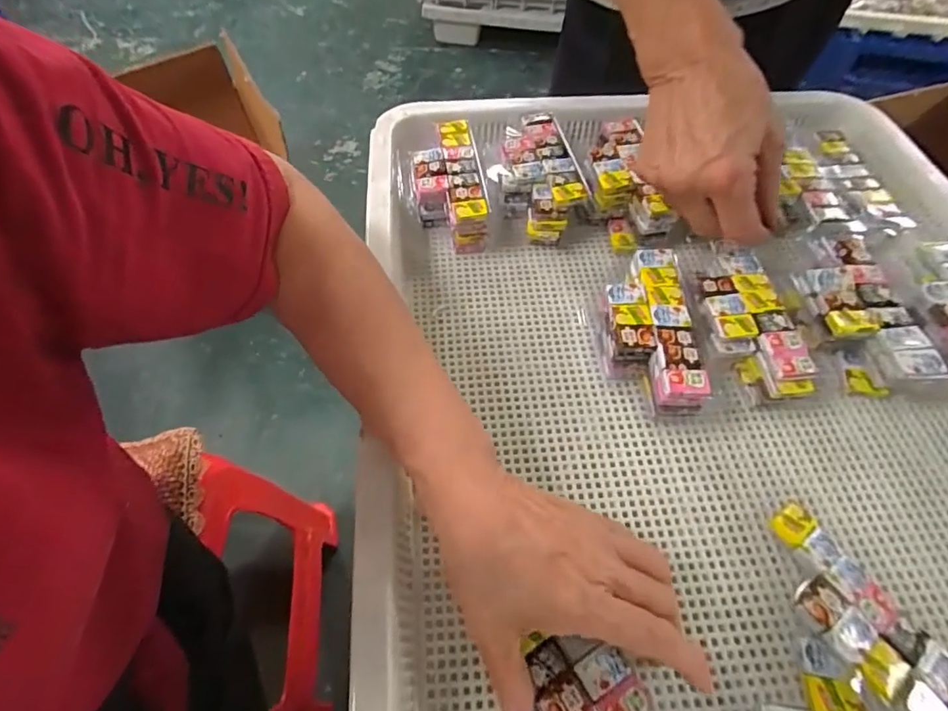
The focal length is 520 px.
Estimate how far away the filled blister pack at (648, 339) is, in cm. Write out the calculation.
Edge pixels: (638, 249), (682, 411)
Real size ≈ 12.0 cm
Apparent size = √((682 − 638)² + (411 − 249)²) = 168 px
Distance = focal length × real size / apparent size = 520 × 12.0 / 168 = 37.1 cm
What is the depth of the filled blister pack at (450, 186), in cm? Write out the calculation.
Edge pixels: (438, 123), (470, 253)
Real size ≈ 11.7 cm
Apparent size = √((470 − 438)² + (253 − 123)²) = 134 px
Distance = focal length × real size / apparent size = 520 × 11.7 / 134 = 45.4 cm
